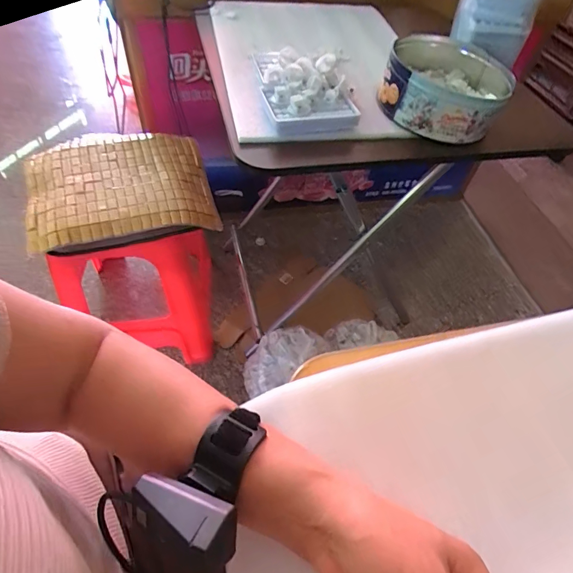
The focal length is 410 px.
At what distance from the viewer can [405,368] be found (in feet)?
1.059

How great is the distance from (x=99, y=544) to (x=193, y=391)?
12.9 cm

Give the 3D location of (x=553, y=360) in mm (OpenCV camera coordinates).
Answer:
(226, 63, 344)

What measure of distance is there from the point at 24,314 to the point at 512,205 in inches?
68.94

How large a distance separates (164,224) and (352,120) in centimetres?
40.5

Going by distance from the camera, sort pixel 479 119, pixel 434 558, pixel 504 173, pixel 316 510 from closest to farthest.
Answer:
pixel 434 558 → pixel 316 510 → pixel 479 119 → pixel 504 173

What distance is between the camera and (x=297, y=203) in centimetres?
146.3

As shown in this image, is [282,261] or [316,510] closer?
[316,510]

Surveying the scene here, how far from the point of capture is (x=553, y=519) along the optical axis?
287 millimetres

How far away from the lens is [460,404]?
0.315m

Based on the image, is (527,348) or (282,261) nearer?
(527,348)

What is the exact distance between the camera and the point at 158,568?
35.8 cm

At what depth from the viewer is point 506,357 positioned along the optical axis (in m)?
0.335

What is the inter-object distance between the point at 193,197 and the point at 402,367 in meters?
0.637

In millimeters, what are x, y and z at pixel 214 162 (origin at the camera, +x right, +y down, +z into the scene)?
(-223, -381, 1247)

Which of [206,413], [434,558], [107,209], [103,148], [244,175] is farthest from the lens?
[244,175]

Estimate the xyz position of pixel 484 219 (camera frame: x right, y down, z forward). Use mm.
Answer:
(825, -279, 1687)

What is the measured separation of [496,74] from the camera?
670 mm

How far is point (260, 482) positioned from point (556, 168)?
2089mm

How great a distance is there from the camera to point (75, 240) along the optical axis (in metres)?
0.748

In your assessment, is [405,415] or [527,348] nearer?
[405,415]

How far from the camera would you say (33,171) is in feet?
2.809

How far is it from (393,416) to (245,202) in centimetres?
119.8
